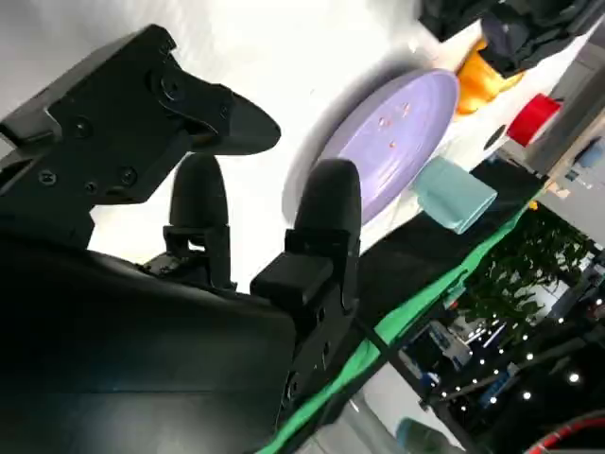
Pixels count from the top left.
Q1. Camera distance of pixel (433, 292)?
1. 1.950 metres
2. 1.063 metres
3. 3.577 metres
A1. 2

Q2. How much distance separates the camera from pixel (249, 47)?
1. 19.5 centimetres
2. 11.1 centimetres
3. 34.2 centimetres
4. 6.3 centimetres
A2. 1

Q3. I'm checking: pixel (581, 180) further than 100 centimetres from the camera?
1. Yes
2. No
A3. 1

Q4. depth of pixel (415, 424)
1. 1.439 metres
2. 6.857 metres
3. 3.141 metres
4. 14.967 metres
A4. 1

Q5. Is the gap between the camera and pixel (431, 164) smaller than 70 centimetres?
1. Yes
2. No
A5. 1

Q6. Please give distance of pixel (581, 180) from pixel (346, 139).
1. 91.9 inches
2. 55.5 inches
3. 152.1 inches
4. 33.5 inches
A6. 1

